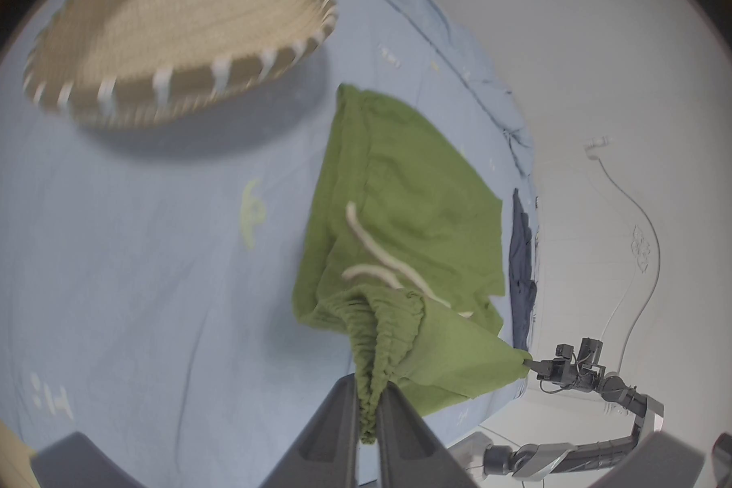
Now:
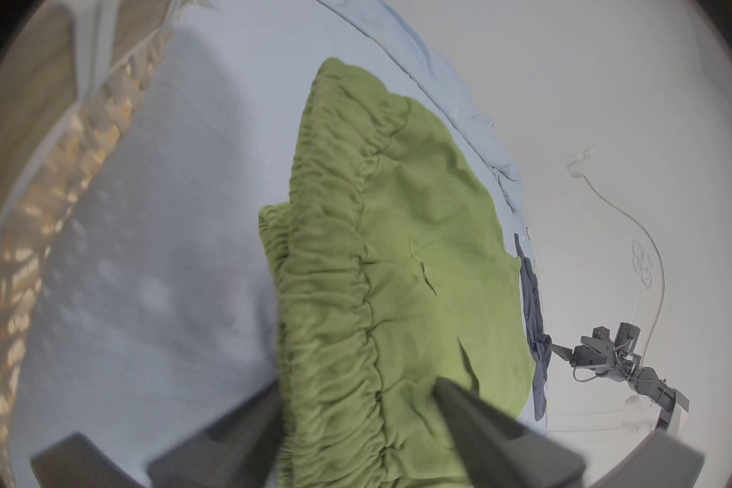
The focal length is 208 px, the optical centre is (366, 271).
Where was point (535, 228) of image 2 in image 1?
[545, 199]
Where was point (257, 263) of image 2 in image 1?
[332, 104]
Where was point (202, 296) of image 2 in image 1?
[313, 105]
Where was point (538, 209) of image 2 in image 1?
[551, 182]
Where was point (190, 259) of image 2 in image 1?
[310, 95]
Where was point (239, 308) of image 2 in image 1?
[324, 113]
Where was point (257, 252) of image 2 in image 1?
[332, 101]
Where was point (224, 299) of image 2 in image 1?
[320, 109]
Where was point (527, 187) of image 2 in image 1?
[545, 161]
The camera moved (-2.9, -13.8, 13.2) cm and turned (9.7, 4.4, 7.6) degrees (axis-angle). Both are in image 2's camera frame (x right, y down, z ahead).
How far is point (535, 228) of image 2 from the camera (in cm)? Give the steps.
Same point in image 1: (545, 199)
Lens distortion: too large to triangulate
Depth ≈ 94.8 cm
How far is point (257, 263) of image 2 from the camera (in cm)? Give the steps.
Same point in image 1: (332, 104)
Lens distortion: too large to triangulate
Depth ≈ 8.0 cm
